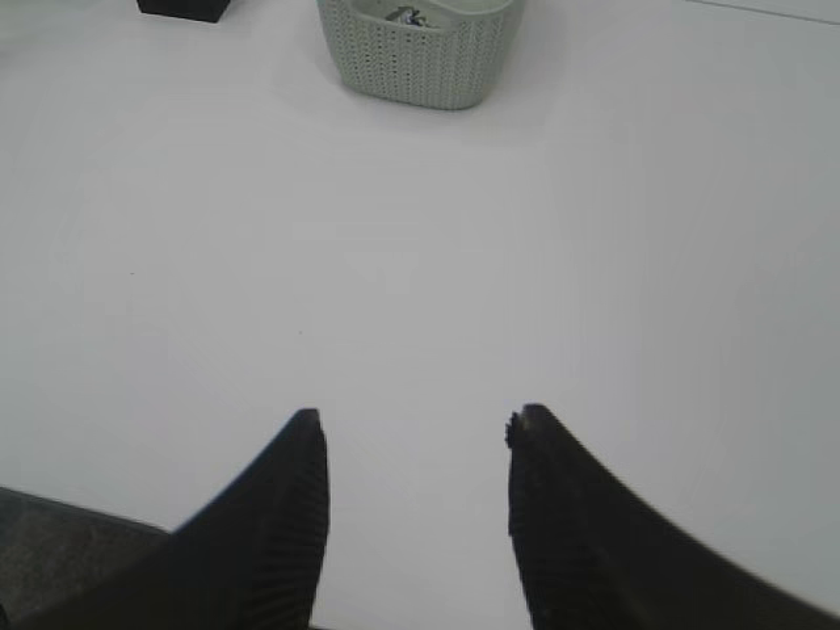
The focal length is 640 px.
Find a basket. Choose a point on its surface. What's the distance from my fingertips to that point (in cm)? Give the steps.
Where the fingertips would meet: pixel (417, 425), depth ≈ 12.1 cm
Basket: pixel (420, 59), depth ≈ 46.4 cm
Ahead = object depth - fingertip depth = 46.4 - 12.1 = 34.3 cm
Right of the fingertips ≈ -0.1 cm
Down from the fingertips ≈ -19.1 cm
Distance = √(ahead² + right² + down²) = √(34.3² + (-0.1)² + (-19.1)²) = 39.3 cm
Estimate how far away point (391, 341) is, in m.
0.386
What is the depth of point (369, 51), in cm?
47.2
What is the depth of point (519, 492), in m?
0.110
